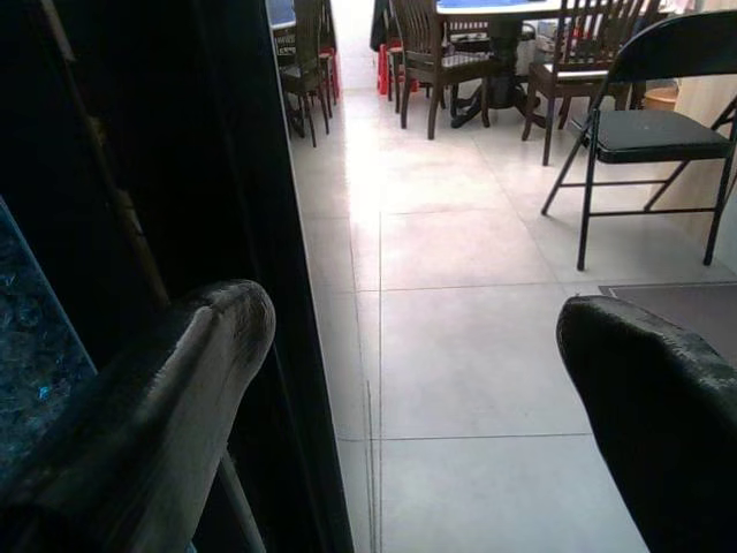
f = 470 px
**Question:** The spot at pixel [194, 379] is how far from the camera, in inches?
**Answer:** Maybe 3 inches.

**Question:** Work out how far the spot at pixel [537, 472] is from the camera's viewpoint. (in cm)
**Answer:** Somewhere near 84 centimeters.

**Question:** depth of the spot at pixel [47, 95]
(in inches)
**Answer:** Somewhere near 5 inches.

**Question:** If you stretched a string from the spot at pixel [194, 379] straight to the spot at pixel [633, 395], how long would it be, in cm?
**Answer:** Roughly 7 centimeters.

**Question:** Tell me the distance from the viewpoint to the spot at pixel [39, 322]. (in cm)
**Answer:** I'd estimate 15 centimeters.

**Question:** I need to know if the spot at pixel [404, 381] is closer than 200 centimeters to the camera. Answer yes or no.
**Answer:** yes

